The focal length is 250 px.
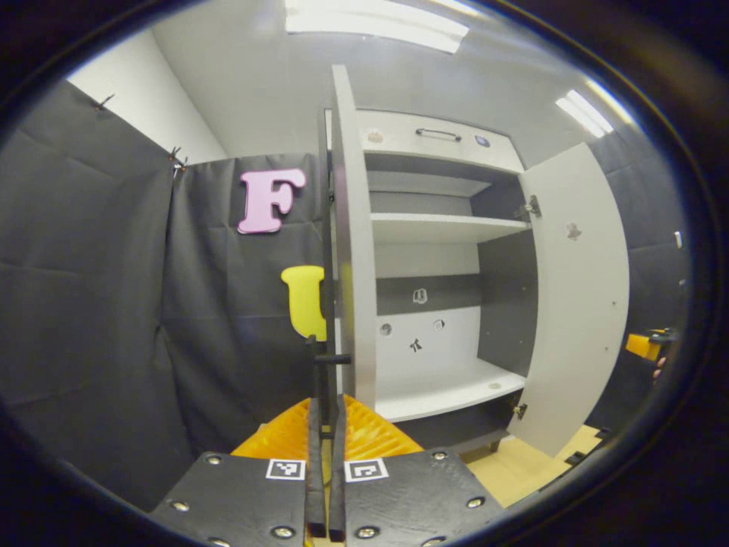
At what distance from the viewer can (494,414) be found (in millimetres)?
605

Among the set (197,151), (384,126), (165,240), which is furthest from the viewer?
(197,151)

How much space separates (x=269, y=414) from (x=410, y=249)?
89.3cm

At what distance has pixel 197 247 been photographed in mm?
760

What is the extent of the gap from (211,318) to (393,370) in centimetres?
67.0

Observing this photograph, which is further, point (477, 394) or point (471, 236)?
point (471, 236)

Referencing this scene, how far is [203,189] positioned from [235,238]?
0.32 meters

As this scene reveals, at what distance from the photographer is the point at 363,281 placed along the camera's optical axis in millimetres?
156

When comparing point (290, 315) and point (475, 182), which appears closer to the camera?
point (475, 182)

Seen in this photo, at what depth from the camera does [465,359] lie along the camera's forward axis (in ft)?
2.55

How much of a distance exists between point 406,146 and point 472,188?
1.131 feet

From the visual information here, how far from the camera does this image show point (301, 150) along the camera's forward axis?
2375 mm

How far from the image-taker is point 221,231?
0.80 meters

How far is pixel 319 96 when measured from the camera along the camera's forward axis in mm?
1530

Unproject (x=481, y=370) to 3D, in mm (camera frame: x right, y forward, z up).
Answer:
(390, 658, -343)

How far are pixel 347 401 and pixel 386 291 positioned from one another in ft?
1.99

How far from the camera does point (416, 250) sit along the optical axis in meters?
0.75

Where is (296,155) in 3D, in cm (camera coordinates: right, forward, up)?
(-29.7, 98.4, 63.6)

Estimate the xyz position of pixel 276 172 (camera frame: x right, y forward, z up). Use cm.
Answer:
(-36.8, 91.9, 50.7)

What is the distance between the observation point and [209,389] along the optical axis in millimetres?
699

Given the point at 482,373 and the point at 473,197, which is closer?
the point at 482,373

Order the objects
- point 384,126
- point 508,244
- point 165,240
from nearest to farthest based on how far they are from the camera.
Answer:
1. point 384,126
2. point 508,244
3. point 165,240

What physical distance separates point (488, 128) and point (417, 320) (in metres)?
0.70
